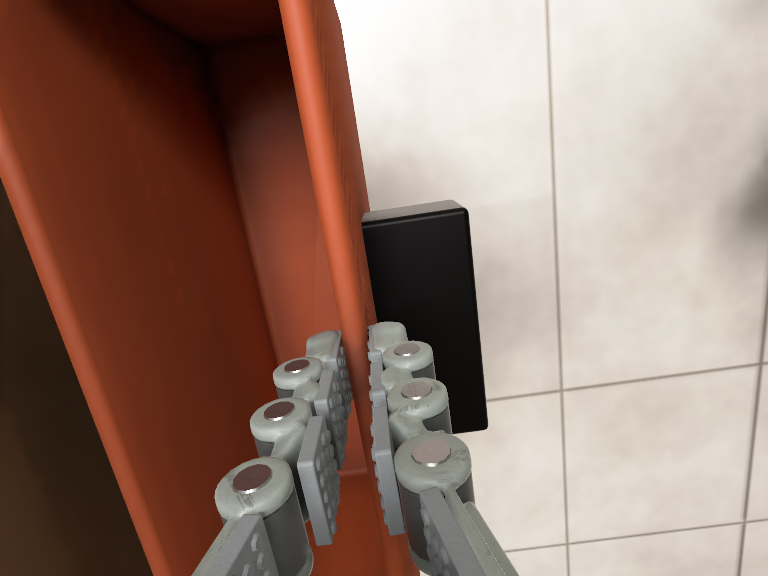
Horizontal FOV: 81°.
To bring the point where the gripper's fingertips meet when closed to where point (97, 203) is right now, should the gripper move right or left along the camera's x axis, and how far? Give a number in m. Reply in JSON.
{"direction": "left", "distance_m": 0.097}

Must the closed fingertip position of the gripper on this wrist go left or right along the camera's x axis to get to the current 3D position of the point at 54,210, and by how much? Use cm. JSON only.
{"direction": "left", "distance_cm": 9.7}

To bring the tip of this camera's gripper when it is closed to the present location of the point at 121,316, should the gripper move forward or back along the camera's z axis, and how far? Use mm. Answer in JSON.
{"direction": "forward", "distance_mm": 24}

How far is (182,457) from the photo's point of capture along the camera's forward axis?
199 millimetres

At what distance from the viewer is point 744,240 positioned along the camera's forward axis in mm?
629

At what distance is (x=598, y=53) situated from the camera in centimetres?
55.9

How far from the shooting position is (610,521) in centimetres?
76.8

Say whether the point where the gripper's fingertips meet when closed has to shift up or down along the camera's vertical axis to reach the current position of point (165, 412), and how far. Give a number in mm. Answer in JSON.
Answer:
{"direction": "down", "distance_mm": 23}

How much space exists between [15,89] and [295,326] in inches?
9.40

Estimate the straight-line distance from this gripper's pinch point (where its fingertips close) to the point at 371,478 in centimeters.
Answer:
4.5

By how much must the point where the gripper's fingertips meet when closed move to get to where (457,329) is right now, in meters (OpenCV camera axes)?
(0.044, -0.009, 0.077)

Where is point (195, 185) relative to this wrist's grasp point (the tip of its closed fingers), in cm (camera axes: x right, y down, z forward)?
(-9.8, -8.7, 10.7)

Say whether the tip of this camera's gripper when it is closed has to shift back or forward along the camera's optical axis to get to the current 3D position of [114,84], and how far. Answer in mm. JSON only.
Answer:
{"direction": "forward", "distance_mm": 41}

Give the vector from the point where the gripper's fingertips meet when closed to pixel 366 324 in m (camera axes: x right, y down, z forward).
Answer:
(0.002, -0.017, 0.012)

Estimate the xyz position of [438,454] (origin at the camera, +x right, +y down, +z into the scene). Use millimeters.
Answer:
(10, 32, 86)

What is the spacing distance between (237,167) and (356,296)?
214 mm

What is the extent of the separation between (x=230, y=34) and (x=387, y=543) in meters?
0.293

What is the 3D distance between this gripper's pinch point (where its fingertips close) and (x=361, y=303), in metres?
0.025

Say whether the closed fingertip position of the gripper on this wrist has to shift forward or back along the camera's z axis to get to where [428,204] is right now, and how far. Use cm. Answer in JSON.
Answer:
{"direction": "forward", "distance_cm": 8.9}

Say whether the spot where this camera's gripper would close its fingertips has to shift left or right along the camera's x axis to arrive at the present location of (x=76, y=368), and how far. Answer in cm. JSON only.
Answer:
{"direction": "left", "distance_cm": 9.5}
